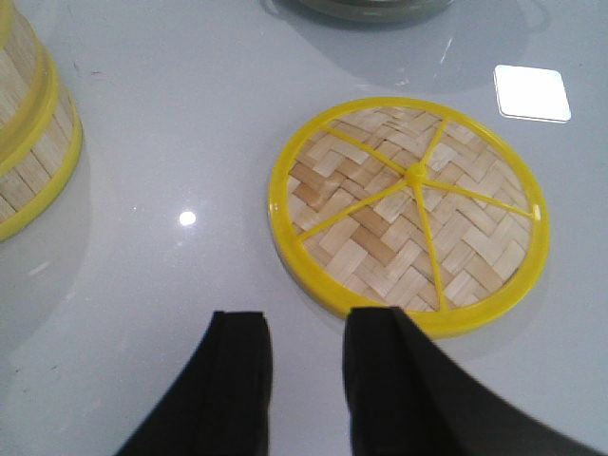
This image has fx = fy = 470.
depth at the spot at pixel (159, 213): 14.8 in
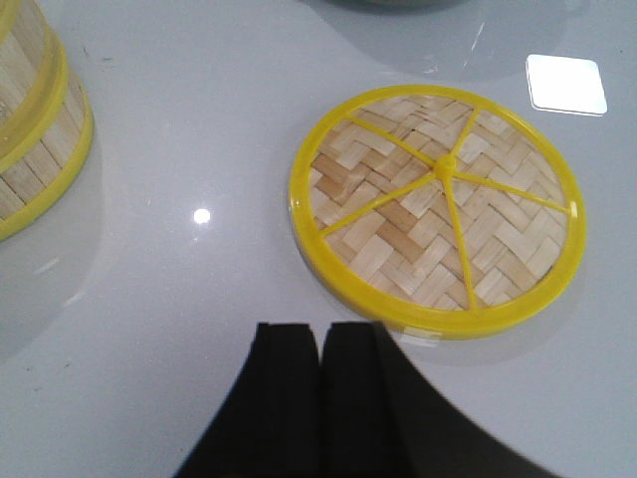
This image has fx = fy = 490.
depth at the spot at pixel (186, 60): 18.0 in
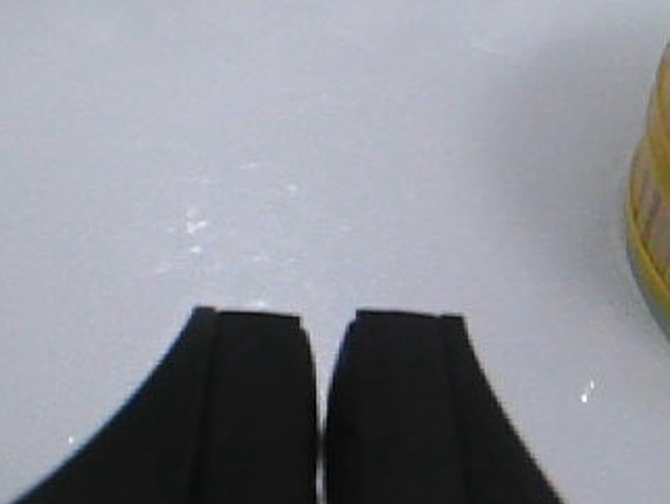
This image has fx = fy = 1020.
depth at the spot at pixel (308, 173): 20.3 in
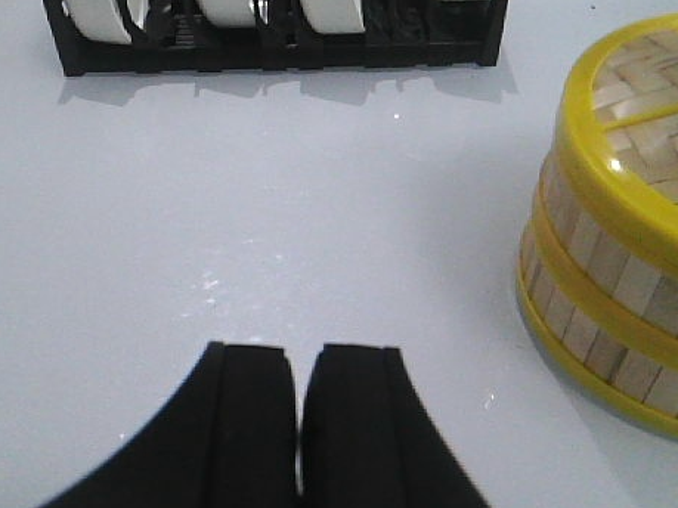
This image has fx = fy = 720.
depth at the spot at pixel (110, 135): 23.7 in
